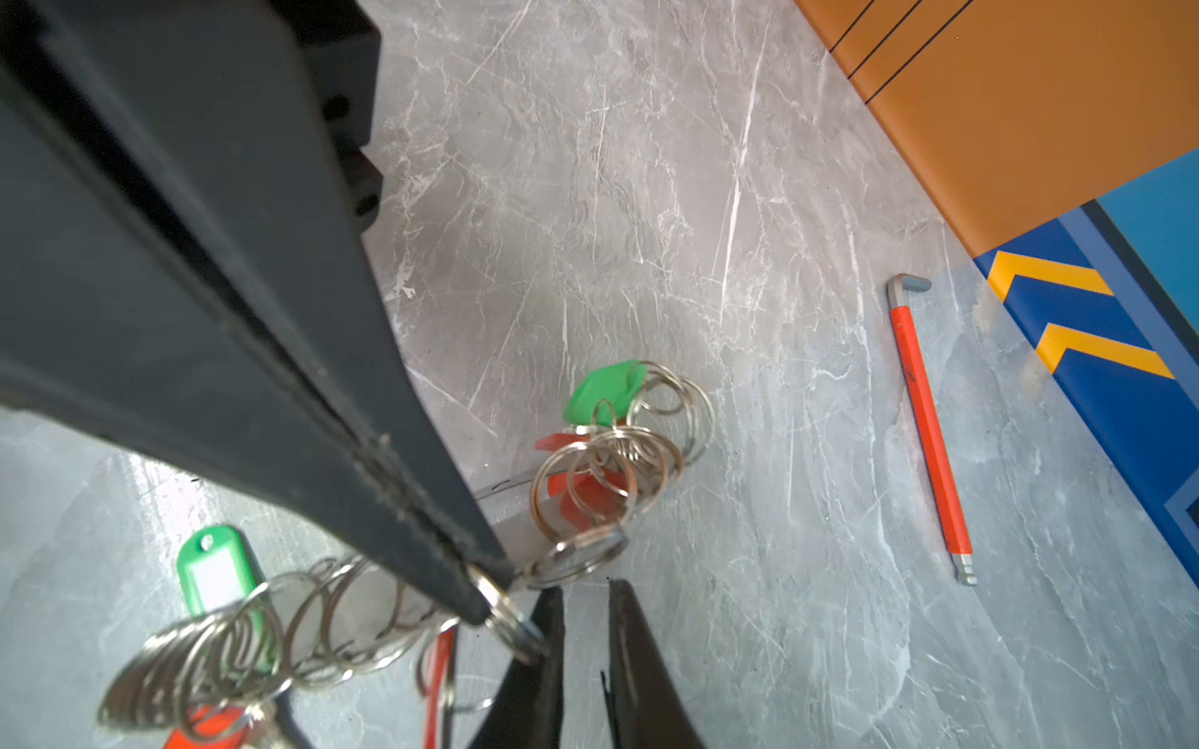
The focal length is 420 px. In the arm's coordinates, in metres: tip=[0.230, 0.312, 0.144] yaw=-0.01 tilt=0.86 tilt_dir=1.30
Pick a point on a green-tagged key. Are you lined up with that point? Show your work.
Green-tagged key: pixel (218, 581)
Spot straight below the gripper: (504, 562)
Error right in the picture ≈ -0.118 m
Error up in the picture ≈ -0.004 m
Picture right, in the arm's axes = (cos(yaw), sin(yaw)) = (cos(-0.01), sin(-0.01)) = (1.000, -0.010)
Picture up, in the arm's axes = (-sin(yaw), cos(yaw)) = (0.010, 1.000)
Move = error right · picture right + error up · picture up = -0.118 · (1.000, -0.010) + (-0.004) · (0.010, 1.000) = (-0.118, -0.003) m
Target = tip + move = (0.230, 0.312) + (-0.118, -0.003) = (0.112, 0.309) m
Length of the move = √((-0.118)² + (-0.003)²) = 0.118 m
Lined up (within 0.02 m)? 0.118 ≥ 0.02, so no
